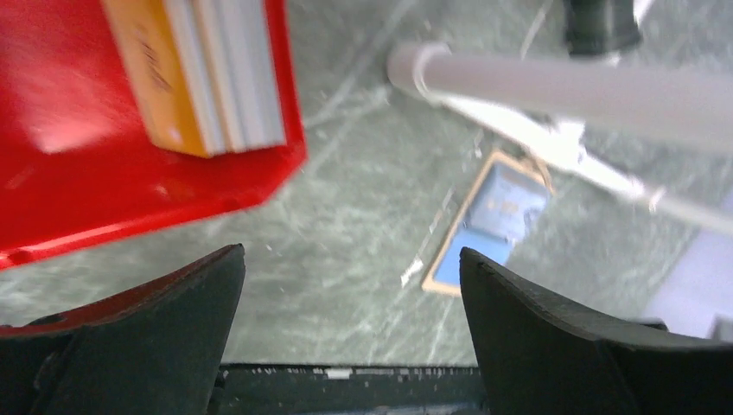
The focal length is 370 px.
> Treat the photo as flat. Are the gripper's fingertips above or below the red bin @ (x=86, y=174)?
Below.
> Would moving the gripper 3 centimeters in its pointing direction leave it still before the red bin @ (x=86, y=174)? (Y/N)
Y.
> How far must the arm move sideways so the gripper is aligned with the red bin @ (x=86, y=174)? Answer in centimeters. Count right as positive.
-15.9
